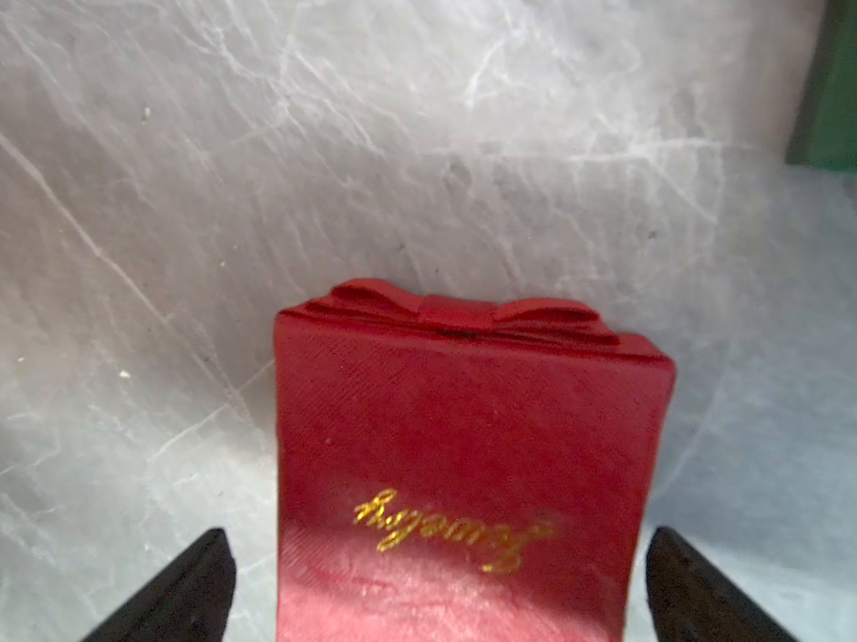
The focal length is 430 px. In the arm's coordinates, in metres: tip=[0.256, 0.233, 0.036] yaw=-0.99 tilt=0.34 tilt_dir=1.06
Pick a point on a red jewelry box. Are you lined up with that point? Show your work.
Red jewelry box: at (471, 422)
Going straight down, the gripper lands at: (442, 545)
Error right in the image ≈ 0.006 m
Error up in the image ≈ 0.027 m
Image right, in the arm's axes = (cos(yaw), sin(yaw)) = (cos(-0.99), sin(-0.99)) = (0.549, -0.836)
Image up, in the arm's axes = (-sin(yaw), cos(yaw)) = (0.836, 0.549)
Move = error right × image right + error up × image up = 0.006 × (0.549, -0.836) + 0.027 × (0.836, 0.549) = (0.026, 0.010) m
Target = tip + move = (0.256, 0.233) + (0.026, 0.010) = (0.282, 0.243) m
Length of the move = √(0.026² + 0.010²) = 0.028 m
Lined up (within 0.02 m)? 0.028 ≥ 0.02, so no
